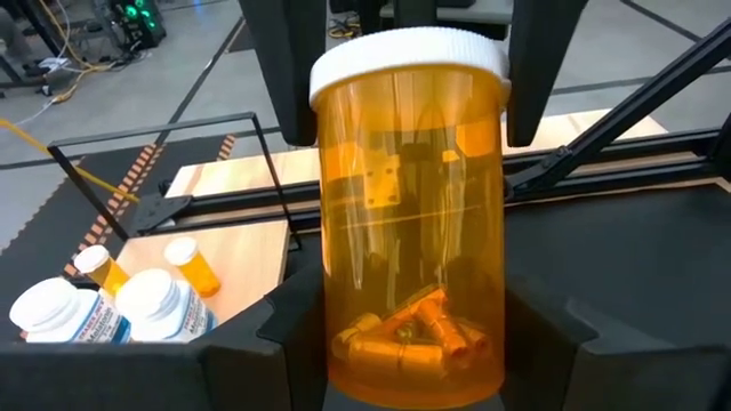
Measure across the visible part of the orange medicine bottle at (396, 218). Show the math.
True size ≈ 3.7 cm
Edge pixels: (321, 218), (503, 218)
Size in the image = 503 - 321 = 182 px
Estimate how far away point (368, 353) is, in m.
0.069
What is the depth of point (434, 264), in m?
0.067
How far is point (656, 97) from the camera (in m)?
0.372
